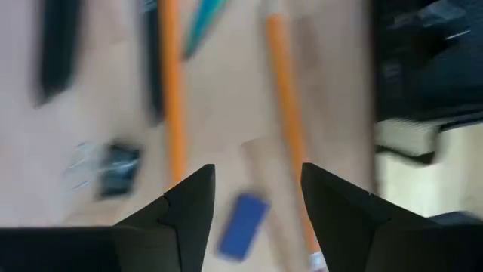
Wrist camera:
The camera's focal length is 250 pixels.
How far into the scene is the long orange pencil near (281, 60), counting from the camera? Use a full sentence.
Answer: The long orange pencil near (281, 60) appears at a camera distance of 6 inches.
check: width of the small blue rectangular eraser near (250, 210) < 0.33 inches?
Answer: No.
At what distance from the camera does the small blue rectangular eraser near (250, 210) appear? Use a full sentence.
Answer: From the viewpoint of this photo, the small blue rectangular eraser near (250, 210) is 6 inches away.
